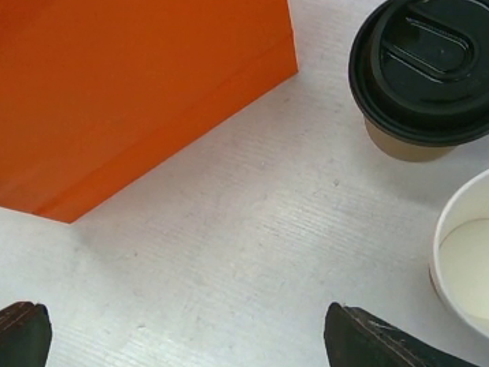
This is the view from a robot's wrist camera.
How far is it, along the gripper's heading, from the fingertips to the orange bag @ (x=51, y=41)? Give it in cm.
About 11 centimeters.
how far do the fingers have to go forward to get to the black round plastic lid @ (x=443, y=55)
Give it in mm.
About 153 millimeters.
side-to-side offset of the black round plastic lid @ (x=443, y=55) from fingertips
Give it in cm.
Right by 13 centimeters.
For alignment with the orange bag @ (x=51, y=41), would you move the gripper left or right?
Left.
